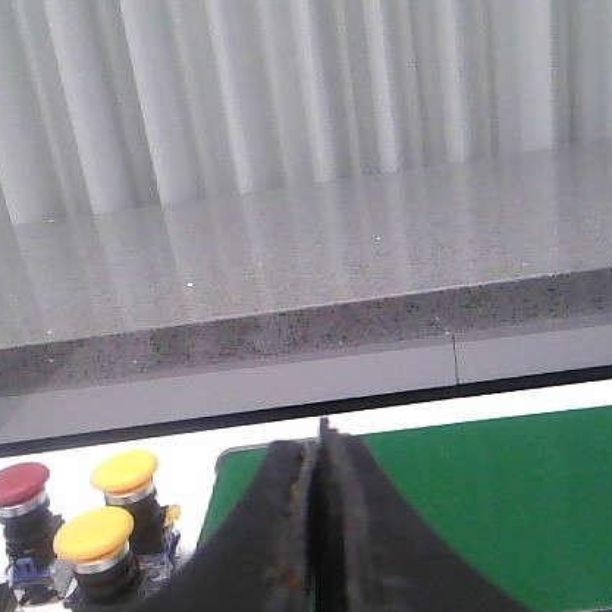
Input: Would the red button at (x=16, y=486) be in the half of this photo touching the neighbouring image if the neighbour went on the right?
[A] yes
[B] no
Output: B
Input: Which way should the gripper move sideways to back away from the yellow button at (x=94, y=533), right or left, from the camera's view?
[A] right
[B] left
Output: A
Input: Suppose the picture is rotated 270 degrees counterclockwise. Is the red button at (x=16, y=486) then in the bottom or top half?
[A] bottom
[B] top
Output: B
